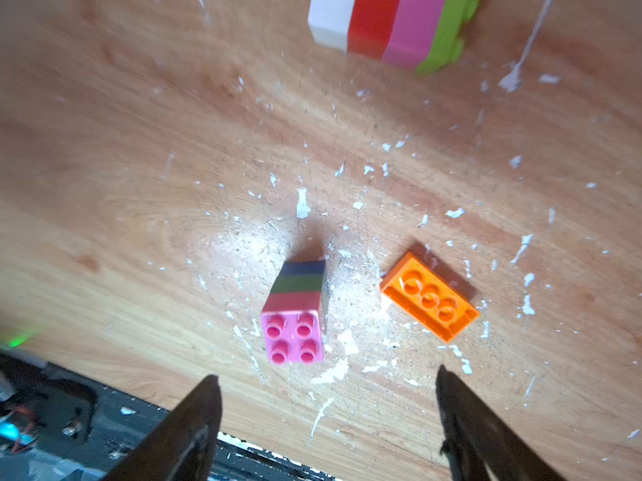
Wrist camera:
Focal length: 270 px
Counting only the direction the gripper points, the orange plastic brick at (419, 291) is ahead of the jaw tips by 3 in.
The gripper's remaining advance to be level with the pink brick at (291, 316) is 2 in.
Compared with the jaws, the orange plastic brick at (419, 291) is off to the right.
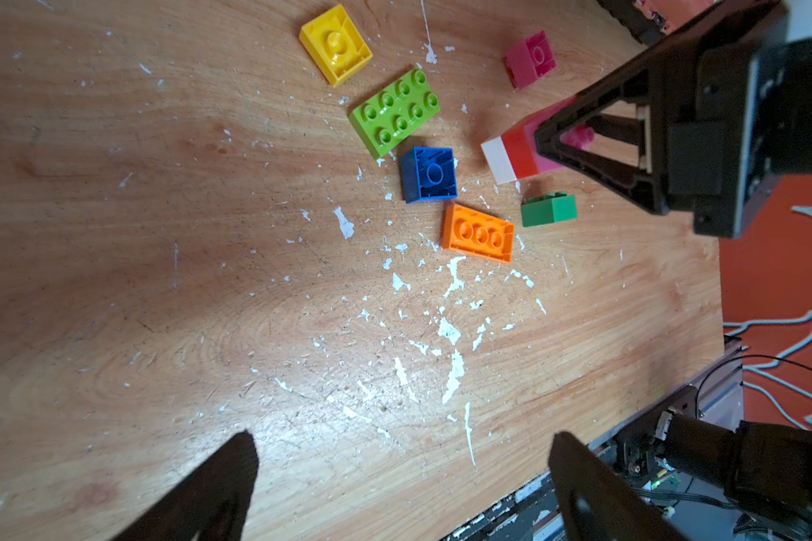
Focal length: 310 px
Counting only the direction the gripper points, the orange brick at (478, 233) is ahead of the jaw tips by 7 in.
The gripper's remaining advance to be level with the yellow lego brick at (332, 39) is 7 in.
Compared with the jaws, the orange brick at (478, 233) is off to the right.
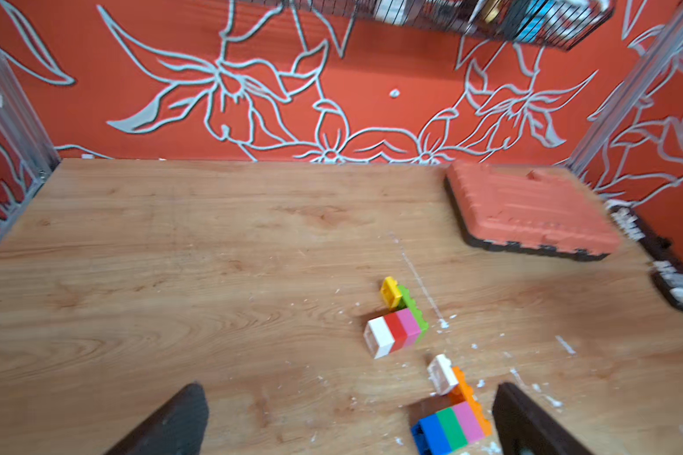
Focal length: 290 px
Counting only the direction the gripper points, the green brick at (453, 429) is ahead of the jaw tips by 4 in.
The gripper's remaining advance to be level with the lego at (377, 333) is 7 in.
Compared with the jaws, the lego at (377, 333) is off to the right.
